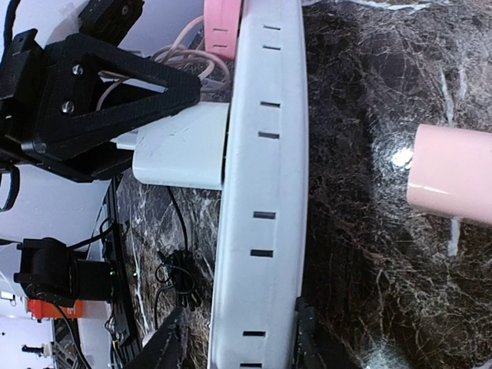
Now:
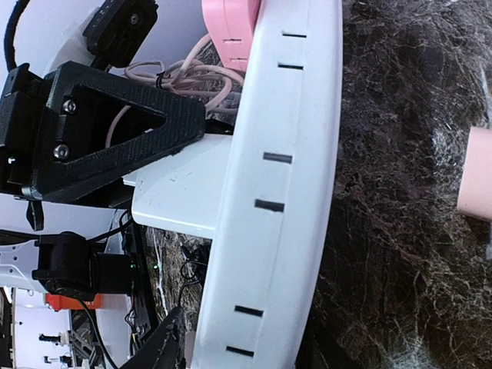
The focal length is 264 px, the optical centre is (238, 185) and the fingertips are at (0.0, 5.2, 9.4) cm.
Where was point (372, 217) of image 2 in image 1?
[335, 218]
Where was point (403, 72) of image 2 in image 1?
[365, 79]
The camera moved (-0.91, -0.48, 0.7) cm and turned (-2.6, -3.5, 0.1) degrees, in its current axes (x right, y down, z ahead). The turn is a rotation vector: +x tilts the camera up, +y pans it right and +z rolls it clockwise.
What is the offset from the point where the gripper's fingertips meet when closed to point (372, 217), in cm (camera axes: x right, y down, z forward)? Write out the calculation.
Match in image 1: (335, 218)
Lens distortion: too large to triangulate
Estimated depth ~ 12.0 cm
Right of the camera ~ 6.7 cm
Down from the camera ~ 1.6 cm
Offset = (right, down, depth) - fingertips = (6.7, 1.6, 12.0) - (0.0, 5.2, 9.4) = (6.7, -3.6, 2.6) cm
If I closed now, would that point be between the fingertips? no
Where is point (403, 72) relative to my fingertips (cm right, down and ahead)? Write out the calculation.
Match in image 1: (365, 79)
Lens distortion: too large to triangulate
Estimated depth ~ 11.3 cm
Right of the camera ~ 8.8 cm
Down from the camera ~ -6.0 cm
Offset = (right, down, depth) - fingertips = (8.8, -6.0, 11.3) - (0.0, 5.2, 9.4) = (8.8, -11.2, 1.9) cm
If I closed now, would that point be between the fingertips? no
